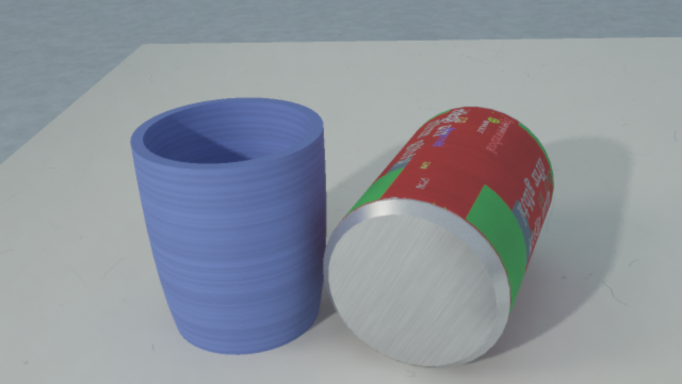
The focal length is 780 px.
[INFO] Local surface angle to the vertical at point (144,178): 1 degree
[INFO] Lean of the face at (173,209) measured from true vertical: 1 degree
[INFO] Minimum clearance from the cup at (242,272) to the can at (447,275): 0.3 in
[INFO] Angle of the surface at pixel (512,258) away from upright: 20 degrees
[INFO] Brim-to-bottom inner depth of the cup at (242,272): 3.3 in
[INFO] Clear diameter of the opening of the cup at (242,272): 2.6 in
